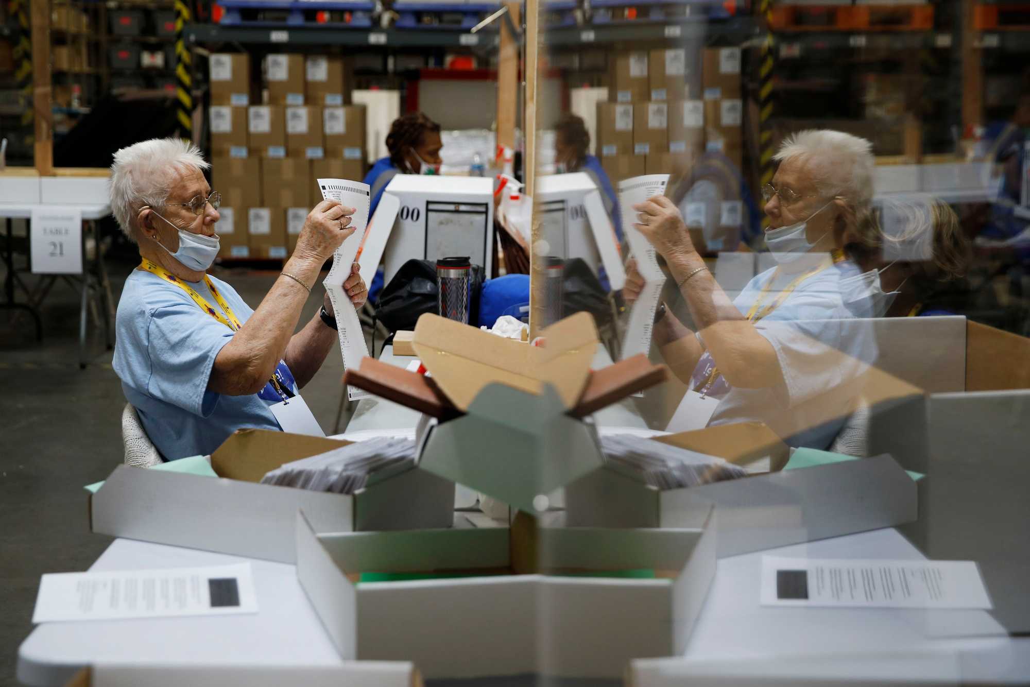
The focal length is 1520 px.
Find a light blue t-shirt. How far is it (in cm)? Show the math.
Pixel: (181, 366)
Edge pixels: (136, 270), (216, 447)
Size in pixels = √((216 − 136)² + (447 − 270)²) = 194 px
Real size ≈ 34.2 cm
Distance from the camera = focal length × real size ÷ size in pixels = 1520 × 34.2 ÷ 194 = 268.0 cm
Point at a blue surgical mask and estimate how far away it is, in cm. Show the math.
Pixel: (193, 248)
Edge pixels: (150, 210), (213, 259)
Size in pixels = √((213 − 150)² + (259 − 210)²) = 80 px
Real size ≈ 14.8 cm
Distance from the camera = focal length × real size ÷ size in pixels = 1520 × 14.8 ÷ 80 = 281.2 cm
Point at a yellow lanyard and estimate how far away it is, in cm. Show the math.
Pixel: (207, 307)
Edge pixels: (143, 259), (291, 393)
Size in pixels = √((291 − 143)² + (393 − 259)²) = 200 px
Real size ≈ 37.0 cm
Distance from the camera = focal length × real size ÷ size in pixels = 1520 × 37.0 ÷ 200 = 281.2 cm
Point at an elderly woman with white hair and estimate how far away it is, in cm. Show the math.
Pixel: (203, 315)
Edge pixels: (159, 139), (246, 426)
Size in pixels = √((246 − 159)² + (426 − 139)²) = 300 px
Real size ≈ 53.8 cm
Distance from the camera = focal length × real size ÷ size in pixels = 1520 × 53.8 ÷ 300 = 272.6 cm
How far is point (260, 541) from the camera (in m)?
2.02
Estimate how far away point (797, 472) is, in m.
1.81
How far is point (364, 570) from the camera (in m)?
1.90
